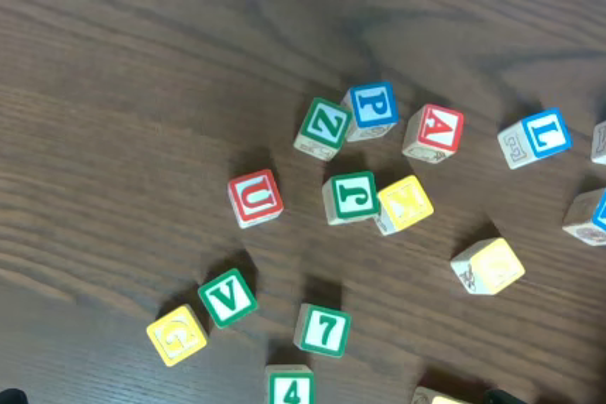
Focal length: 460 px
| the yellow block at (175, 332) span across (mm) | 32 |
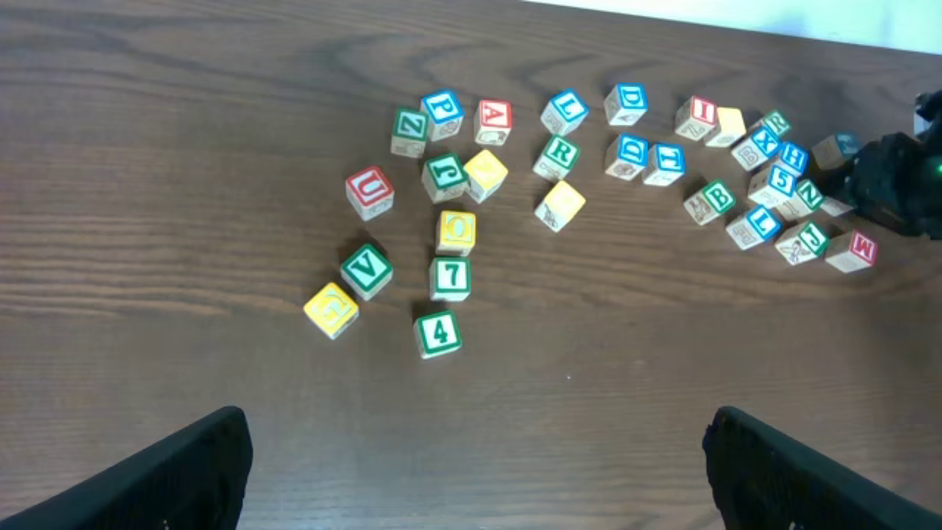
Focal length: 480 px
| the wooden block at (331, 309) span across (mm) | 31 |
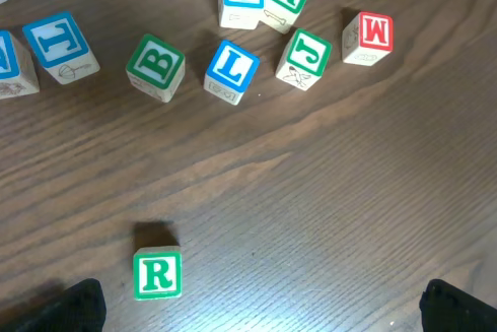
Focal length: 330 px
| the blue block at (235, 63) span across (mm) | 30 |
